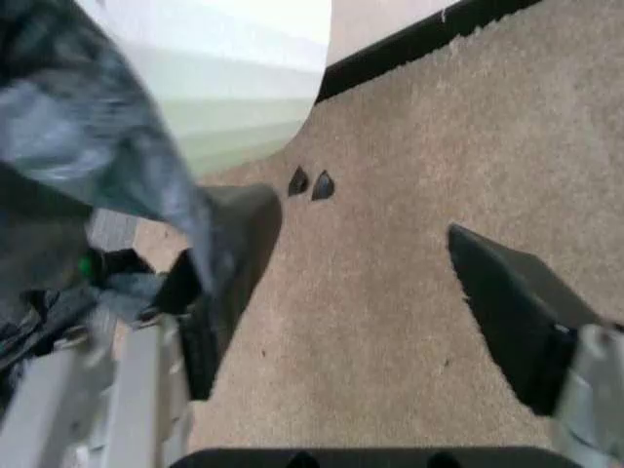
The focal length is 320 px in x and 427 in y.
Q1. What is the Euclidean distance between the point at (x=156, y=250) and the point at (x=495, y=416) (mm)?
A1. Roughly 706 millimetres

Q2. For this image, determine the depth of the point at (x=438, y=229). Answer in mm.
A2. Roughly 460 millimetres

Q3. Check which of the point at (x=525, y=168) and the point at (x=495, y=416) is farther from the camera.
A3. The point at (x=525, y=168)

